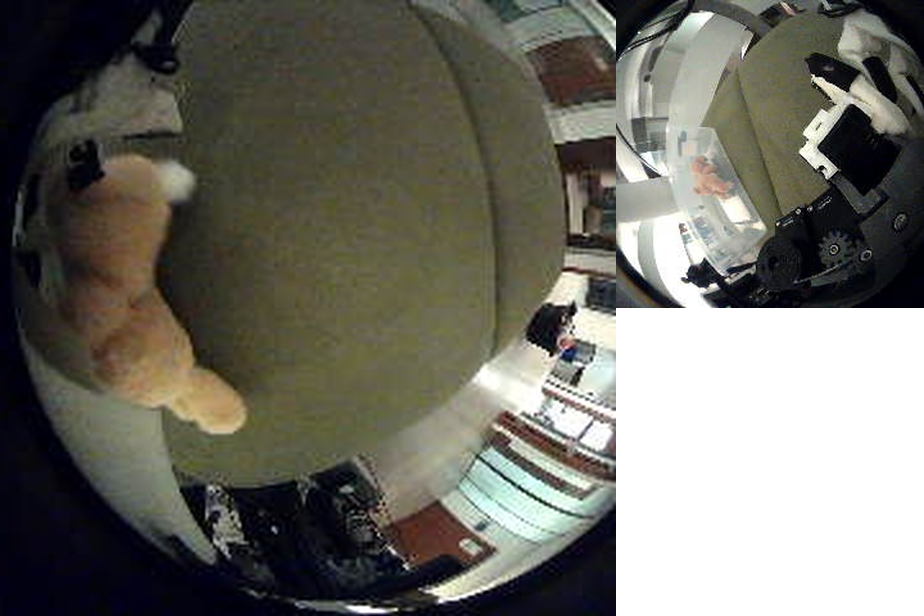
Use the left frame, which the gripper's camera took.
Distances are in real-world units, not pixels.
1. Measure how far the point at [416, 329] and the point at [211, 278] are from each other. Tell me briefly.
Roughly 19.0 centimetres.
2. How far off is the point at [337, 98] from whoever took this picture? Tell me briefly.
The point at [337, 98] sits about 9.7 centimetres away.
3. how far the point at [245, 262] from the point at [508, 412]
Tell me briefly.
Looks like 309.2 centimetres.
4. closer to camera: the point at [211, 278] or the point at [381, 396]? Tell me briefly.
It's the point at [211, 278].
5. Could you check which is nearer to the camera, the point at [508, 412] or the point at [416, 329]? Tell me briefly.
The point at [416, 329] sits closer.
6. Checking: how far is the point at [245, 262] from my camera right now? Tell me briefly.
13.2 centimetres from the camera.
